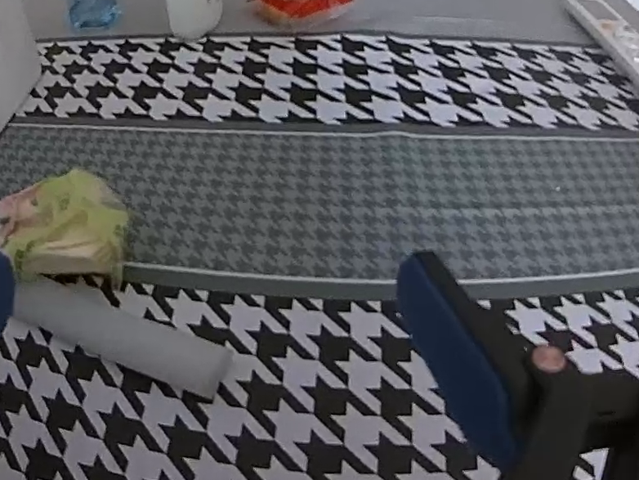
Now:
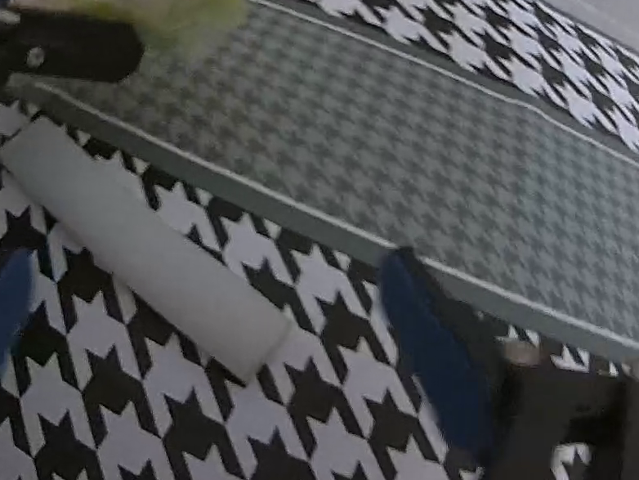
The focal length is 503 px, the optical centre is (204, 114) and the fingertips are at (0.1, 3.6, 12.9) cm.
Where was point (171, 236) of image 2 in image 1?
[133, 320]
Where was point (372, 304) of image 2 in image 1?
[290, 323]
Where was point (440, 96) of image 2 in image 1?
[312, 154]
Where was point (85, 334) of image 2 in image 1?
[93, 401]
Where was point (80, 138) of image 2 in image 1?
[51, 275]
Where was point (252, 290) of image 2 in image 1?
[198, 339]
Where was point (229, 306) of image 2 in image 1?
[184, 353]
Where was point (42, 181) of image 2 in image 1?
[36, 311]
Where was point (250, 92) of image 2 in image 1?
[163, 204]
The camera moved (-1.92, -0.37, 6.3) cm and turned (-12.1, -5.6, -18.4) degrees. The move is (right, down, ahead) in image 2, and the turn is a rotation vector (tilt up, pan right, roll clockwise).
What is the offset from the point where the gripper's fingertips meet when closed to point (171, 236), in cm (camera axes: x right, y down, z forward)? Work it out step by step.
Match in image 1: (133, 320)
Lens distortion: too large to triangulate
Depth ~ 14.2 cm
Right of the camera = (x - centre x) * depth / focal length = (171 - 204) * 14.2 / 503 = -0.9 cm
Down from the camera = (y - centre y) * depth / focal length = (236 - 114) * 14.2 / 503 = 3.4 cm
Offset = (right, down, depth) - fingertips = (-0.9, 3.4, 14.2) - (0.1, 3.6, 12.9) = (-1.0, -0.2, 1.3) cm
If I closed now, would that point be between the fingertips? maybe
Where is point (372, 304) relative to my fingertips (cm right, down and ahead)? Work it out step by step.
Match in image 1: (290, 323)
Lens distortion: too large to triangulate
Depth ~ 13.7 cm
Right of the camera ~ 5.0 cm
Down from the camera ~ 5.7 cm
Offset = (right, down, depth) - fingertips = (5.0, 5.7, 13.7) - (0.1, 3.6, 12.9) = (4.9, 2.1, 0.8) cm
If I closed now, would that point be between the fingertips? no
